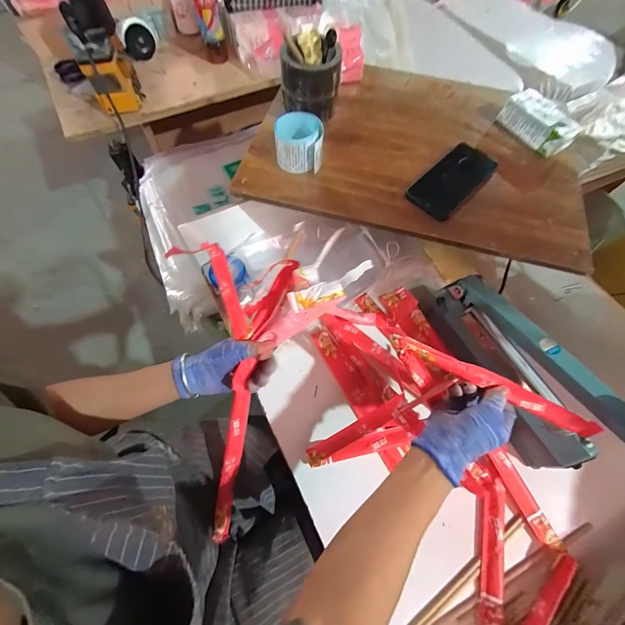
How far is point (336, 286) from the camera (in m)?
0.348
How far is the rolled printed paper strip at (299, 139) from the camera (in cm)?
43.8
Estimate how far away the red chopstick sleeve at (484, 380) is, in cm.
34.0
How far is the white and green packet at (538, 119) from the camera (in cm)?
49.2
